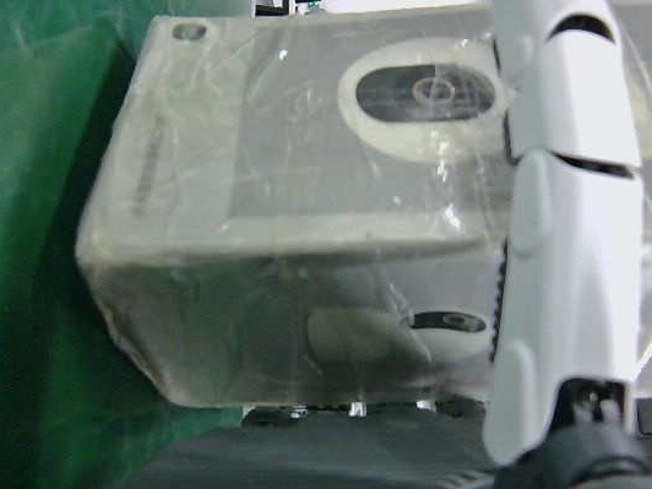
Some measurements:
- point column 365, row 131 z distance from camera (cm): 11.2
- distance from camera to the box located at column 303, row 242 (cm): 9.5
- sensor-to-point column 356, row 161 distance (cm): 10.7
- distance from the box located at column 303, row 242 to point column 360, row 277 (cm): 1.3
